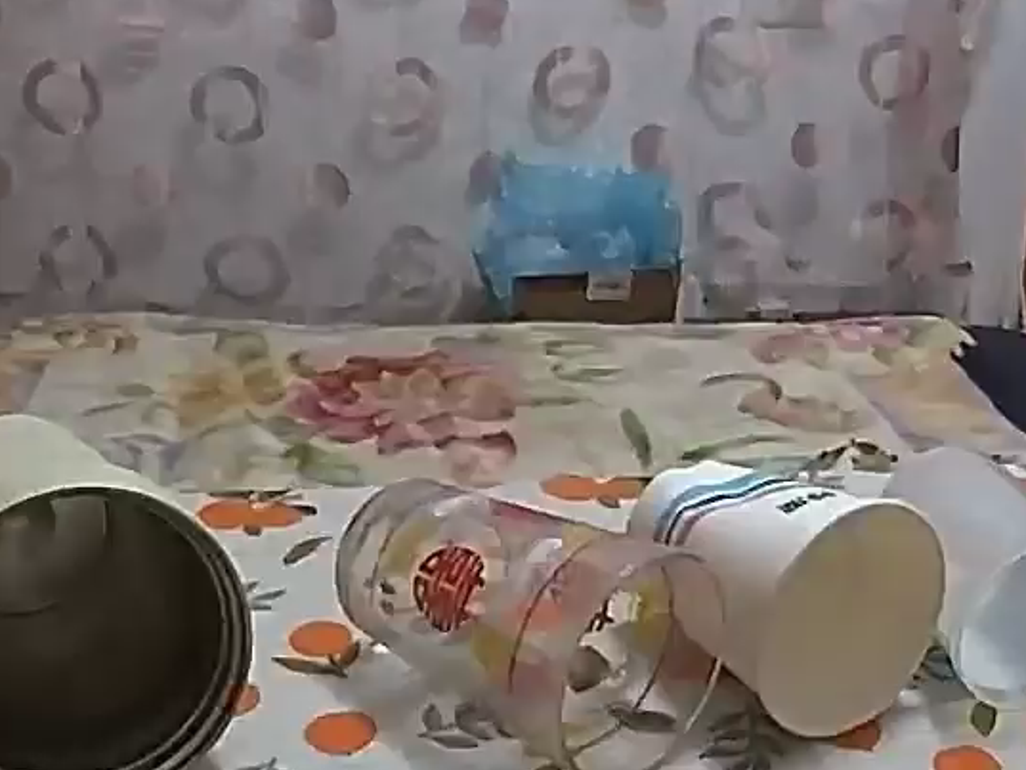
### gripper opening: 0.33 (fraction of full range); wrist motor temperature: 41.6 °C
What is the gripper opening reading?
The gripper opening is 0.33 of its full range.

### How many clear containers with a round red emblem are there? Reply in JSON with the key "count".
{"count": 1}

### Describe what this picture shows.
Several cups lie on their sides on a table with patterned floral coverings, with a blue item and a curtain patterned with rings and dots behind them.

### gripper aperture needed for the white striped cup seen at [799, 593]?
0.06 meters

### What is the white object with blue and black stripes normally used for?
Holding drinks

